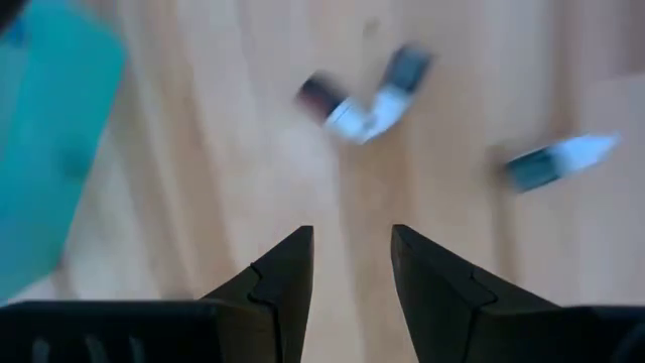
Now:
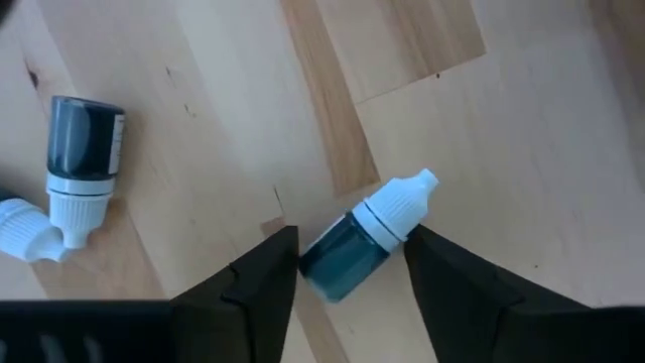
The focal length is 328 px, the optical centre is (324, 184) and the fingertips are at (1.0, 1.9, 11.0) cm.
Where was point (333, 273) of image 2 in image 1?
[529, 177]
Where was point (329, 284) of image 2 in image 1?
[521, 181]
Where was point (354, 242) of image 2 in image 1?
[546, 164]
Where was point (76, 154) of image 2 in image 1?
[411, 81]
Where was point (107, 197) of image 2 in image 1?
[408, 104]
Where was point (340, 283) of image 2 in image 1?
[527, 183]
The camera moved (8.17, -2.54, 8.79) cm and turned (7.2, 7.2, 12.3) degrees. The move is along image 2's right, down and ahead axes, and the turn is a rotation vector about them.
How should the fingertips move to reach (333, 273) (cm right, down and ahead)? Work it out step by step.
Same point in image 1: (529, 177)
Lens distortion: small
With the camera's turn undone = (529, 177) rotated by (-7.2, -7.2, -12.3) degrees = (474, 181)
Disparity in x = 474 − 333 = 141 px
Pixels from centre = 474 − 324 = 150 px
Depth = (focal length × move right − pixels from centre × move ahead) ÷ disparity = (328 × 8.17 − 150 × 8.79) ÷ 141 = (2679.76 − 1318.5) ÷ 141 = 1361.26 ÷ 141 = 9.7 cm
Right of the camera = (x − centre x) × depth ÷ focal length = (333 − 324) × 9.7 ÷ 328 = 0.3 cm
Down from the camera = (y − centre y) × depth ÷ focal length = (273 − 184) × 9.7 ÷ 328 = 2.6 cm
From the fingertips = (right, down, depth) − fingertips = (0.3, 2.6, 9.7) − (1.0, 1.9, 11.0) = (-0.7, 0.7, -1.3) cm
Between the fingers? yes
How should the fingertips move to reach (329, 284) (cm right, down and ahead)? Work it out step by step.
Same point in image 1: (521, 181)
Lens distortion: small
With the camera's turn undone = (521, 181) rotated by (-7.2, -7.2, -12.3) degrees = (468, 186)
Disparity in x = 468 − 329 = 139 px
Pixels from centre = 468 − 324 = 144 px
Depth = (focal length × move right − pixels from centre × move ahead) ÷ disparity = (328 × 8.17 − 144 × 8.79) ÷ 139 = (2679.76 − 1265.76) ÷ 139 = 1414 ÷ 139 = 10.2 cm
Right of the camera = (x − centre x) × depth ÷ focal length = (329 − 324) × 10.2 ÷ 328 = 0.2 cm
Down from the camera = (y − centre y) × depth ÷ focal length = (284 − 184) × 10.2 ÷ 328 = 3.1 cm
From the fingertips = (right, down, depth) − fingertips = (0.2, 3.1, 10.2) − (1.0, 1.9, 11.0) = (-0.8, 1.2, -0.8) cm
Between the fingers? yes
